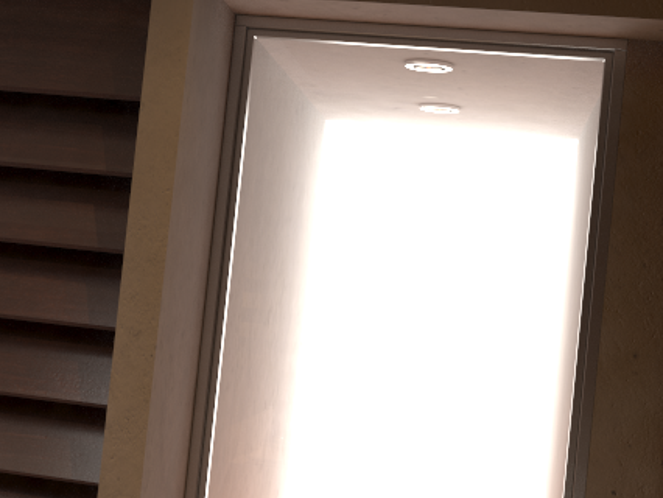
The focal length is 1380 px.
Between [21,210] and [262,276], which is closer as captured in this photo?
[21,210]

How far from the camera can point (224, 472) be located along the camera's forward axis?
12.0 feet

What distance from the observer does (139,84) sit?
3.37 metres

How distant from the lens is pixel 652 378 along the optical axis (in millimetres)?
3510

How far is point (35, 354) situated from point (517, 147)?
4.39ft

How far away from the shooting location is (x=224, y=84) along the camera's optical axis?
11.9ft

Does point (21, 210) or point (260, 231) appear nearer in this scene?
point (21, 210)

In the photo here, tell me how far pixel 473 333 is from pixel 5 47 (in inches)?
55.3

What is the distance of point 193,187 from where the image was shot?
3.37m

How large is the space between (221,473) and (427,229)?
0.84 m

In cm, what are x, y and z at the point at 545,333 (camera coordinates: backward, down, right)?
(-357, 21, 54)

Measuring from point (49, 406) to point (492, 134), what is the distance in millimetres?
1330

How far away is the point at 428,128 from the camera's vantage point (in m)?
3.63

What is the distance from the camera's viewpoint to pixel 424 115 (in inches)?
143

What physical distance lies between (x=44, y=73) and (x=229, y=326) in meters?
0.83

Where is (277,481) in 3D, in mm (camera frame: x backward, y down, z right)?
(-3631, 608, -142)

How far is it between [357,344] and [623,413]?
68 cm

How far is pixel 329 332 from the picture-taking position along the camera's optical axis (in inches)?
143

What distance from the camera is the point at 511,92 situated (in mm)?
3609

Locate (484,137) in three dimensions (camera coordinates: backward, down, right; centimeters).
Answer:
(-361, -29, 39)
